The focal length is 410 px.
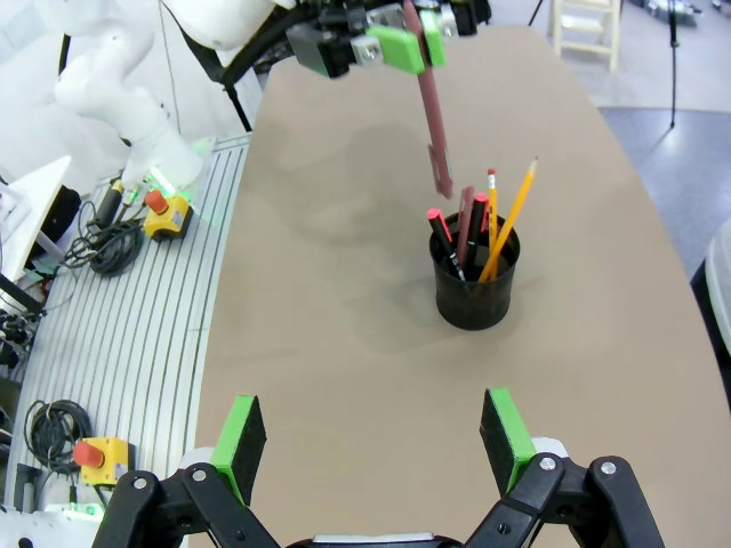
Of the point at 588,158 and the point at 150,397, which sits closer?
the point at 588,158

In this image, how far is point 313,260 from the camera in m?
0.521

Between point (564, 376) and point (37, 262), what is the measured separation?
181.2cm

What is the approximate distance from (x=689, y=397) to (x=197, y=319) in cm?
72.9

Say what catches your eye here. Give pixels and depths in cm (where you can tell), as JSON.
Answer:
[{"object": "table", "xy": [370, 440], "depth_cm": 39.2}, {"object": "holder", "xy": [475, 283]}, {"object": "held pen", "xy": [434, 120]}]

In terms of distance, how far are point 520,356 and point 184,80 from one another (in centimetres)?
200.2

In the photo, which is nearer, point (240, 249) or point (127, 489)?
point (127, 489)

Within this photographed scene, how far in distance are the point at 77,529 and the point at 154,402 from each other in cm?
26.0

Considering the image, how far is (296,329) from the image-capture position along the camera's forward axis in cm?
47.5

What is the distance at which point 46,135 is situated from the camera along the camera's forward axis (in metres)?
1.525

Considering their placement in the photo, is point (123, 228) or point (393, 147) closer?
point (393, 147)

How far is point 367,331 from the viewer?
1.494 feet

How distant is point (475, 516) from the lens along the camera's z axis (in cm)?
33.2

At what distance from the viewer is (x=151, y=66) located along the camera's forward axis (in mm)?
1537

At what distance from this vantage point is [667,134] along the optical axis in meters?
1.746

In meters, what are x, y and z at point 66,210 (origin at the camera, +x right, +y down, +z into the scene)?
(-1.238, -0.312, 1.378)

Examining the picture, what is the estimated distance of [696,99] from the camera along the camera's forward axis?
1.852 m

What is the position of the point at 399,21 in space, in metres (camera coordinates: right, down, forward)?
(0.022, -0.180, 0.242)
